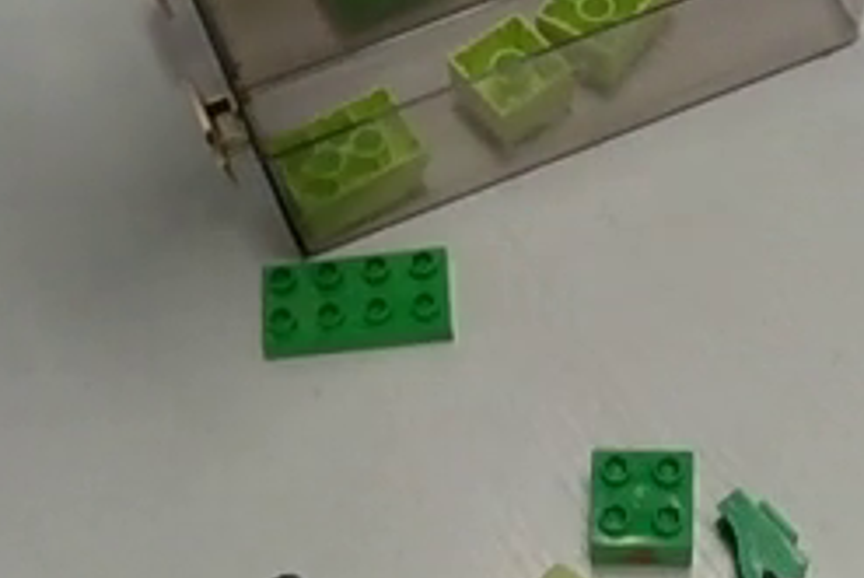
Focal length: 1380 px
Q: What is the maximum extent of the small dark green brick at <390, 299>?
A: 6.2 cm
